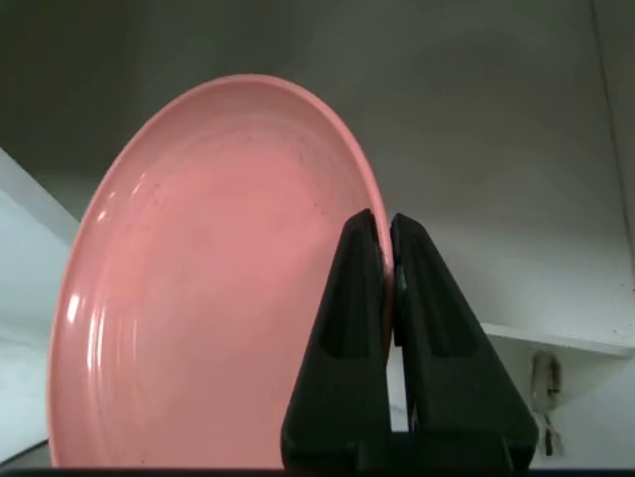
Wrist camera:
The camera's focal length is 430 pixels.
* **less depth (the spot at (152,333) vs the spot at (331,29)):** the spot at (152,333)
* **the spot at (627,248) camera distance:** 0.27 metres
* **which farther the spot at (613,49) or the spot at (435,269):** the spot at (613,49)
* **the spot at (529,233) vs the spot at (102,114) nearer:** the spot at (529,233)
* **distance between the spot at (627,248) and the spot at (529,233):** 0.06 metres
